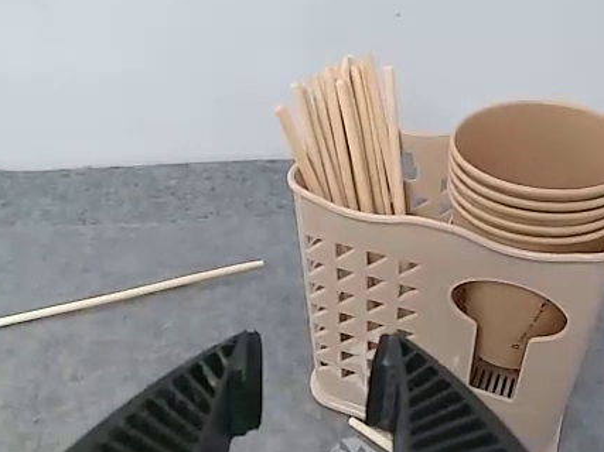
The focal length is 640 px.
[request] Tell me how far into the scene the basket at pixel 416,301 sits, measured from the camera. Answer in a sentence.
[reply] Looking through the camera, the basket at pixel 416,301 is about 29.2 centimetres away.
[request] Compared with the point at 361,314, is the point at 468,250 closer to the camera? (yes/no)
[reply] Yes
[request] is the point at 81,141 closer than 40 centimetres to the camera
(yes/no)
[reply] No
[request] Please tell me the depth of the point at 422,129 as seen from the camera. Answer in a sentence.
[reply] Along the camera's viewing axis, the point at 422,129 is 56.9 centimetres out.
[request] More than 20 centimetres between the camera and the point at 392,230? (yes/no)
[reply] Yes
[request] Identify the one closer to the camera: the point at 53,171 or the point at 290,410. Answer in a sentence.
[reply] Of the point at 53,171 and the point at 290,410, the lower depth value goes to the point at 290,410.
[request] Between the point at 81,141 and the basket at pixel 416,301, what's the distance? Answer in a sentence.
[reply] A string stretched from the point at 81,141 to the basket at pixel 416,301 would measure 39.8 centimetres.
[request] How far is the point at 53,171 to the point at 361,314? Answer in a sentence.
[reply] The direct distance between the point at 53,171 and the point at 361,314 works out to 39.0 centimetres.
